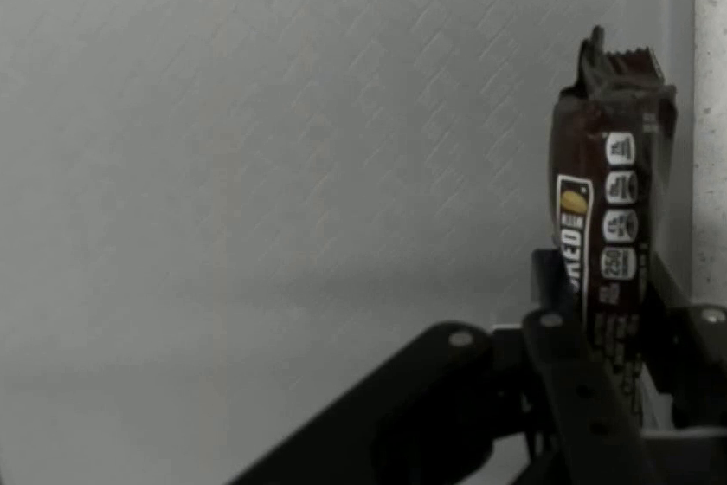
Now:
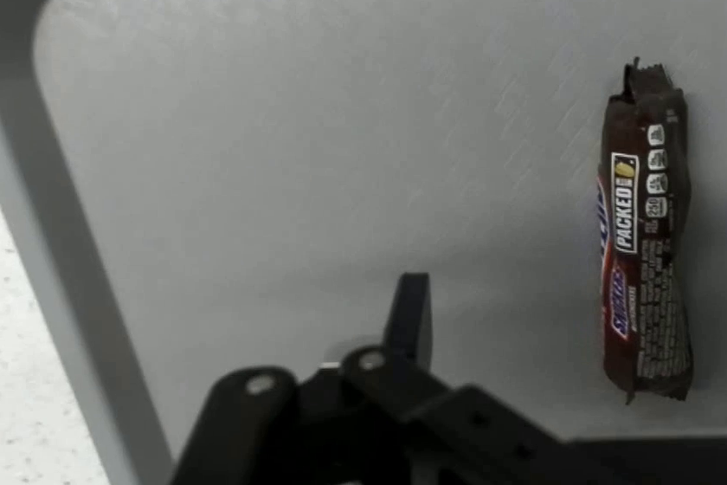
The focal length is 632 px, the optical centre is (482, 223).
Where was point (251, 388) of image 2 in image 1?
on the gripper
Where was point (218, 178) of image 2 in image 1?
[21, 51]
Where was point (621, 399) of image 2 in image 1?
hidden
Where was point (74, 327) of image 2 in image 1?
out of view
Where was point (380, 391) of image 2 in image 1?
on the gripper
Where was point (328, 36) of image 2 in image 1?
out of view
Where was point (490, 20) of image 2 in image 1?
out of view
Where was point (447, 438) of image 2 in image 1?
on the gripper
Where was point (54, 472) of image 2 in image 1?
out of view
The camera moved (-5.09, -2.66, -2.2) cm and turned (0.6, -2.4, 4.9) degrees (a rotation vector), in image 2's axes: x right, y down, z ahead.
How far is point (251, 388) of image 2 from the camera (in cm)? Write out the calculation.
Match in image 1: it moves with the camera, so can't triangulate
Estimated depth ≈ 10.5 cm
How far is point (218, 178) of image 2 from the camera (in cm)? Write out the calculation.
Match in image 1: (21, 51)
Lens distortion: small
Corrected for the turn = (21, 51) rotated by (-0.6, 2.4, -4.9) degrees = (49, 101)
Shift in x = 49 − 218 = -169 px
Pixels from centre = 49 − 482 = -433 px
Depth = (focal length × move right − pixels from centre × move ahead) ÷ shift = (632 × (-5.09) − (-433) × (-2.2)) ÷ (-169) = (-3216.88 − 952.6) ÷ (-169) = -4169.48 ÷ (-169) = 24.7 cm
